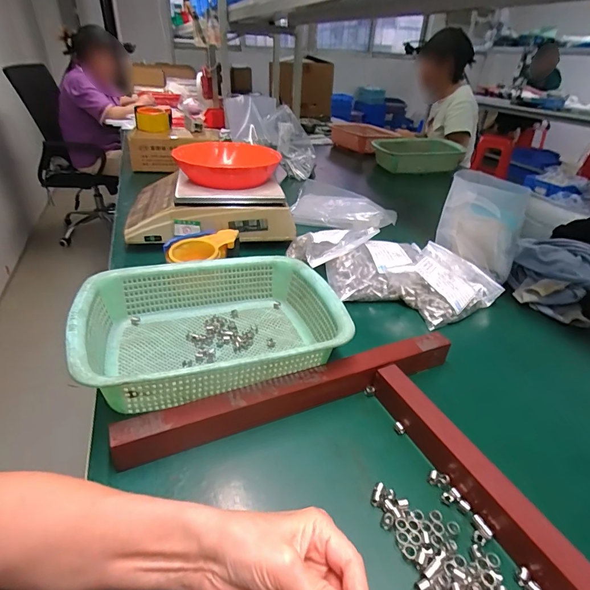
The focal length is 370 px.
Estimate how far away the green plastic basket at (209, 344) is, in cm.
45.7
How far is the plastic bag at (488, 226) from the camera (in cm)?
61.4
